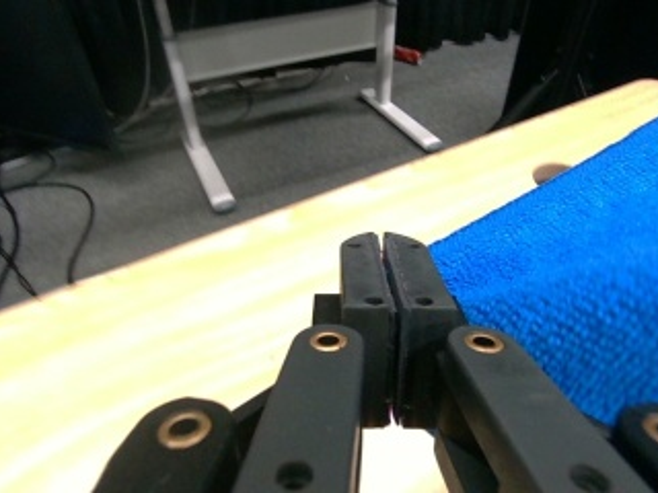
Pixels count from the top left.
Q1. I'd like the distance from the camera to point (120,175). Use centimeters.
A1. 147.0 cm.

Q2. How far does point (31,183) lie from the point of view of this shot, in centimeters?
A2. 144.6 cm.

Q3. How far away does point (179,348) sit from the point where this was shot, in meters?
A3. 0.265 m.

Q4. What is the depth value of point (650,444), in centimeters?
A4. 5.1 cm.

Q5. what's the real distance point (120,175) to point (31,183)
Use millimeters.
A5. 278 mm.

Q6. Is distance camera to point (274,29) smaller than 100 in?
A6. Yes.

